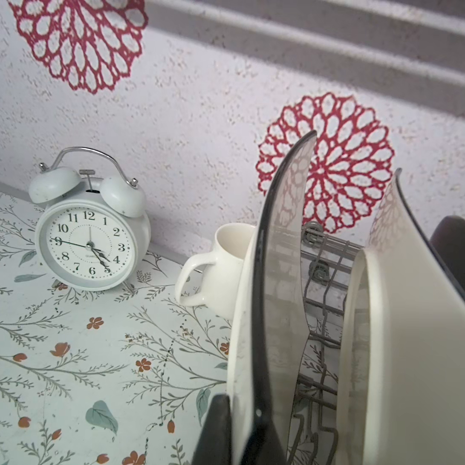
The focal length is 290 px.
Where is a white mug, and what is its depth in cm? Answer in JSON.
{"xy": [232, 237], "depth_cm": 36.5}
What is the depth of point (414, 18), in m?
0.280
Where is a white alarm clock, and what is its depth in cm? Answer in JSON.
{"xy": [93, 231], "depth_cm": 31.0}
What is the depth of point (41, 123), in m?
0.451
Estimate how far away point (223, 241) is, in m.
0.360
